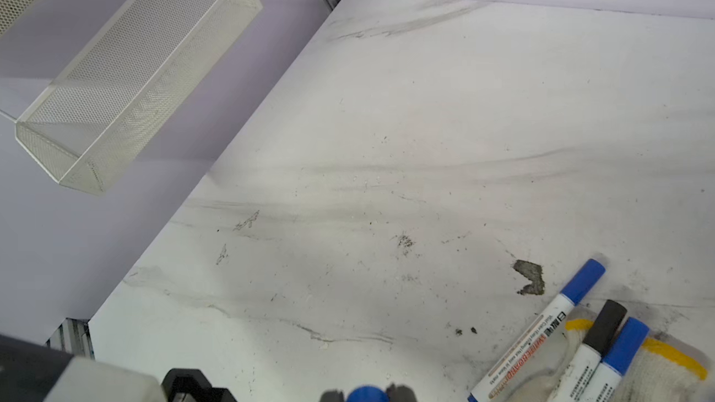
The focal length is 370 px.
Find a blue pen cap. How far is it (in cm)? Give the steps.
Position in the image: (629, 341)
Edges: (612, 368), (641, 322)
Apparent span = √((641 − 612)² + (368 − 322)²) = 54 px
Physical span ≈ 3.4 cm
Depth = focal length × physical span ÷ apparent span = 370 × 3.4 ÷ 54 = 23.3 cm
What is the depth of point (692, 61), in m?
0.319
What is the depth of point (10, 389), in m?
0.081
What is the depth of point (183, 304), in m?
0.507
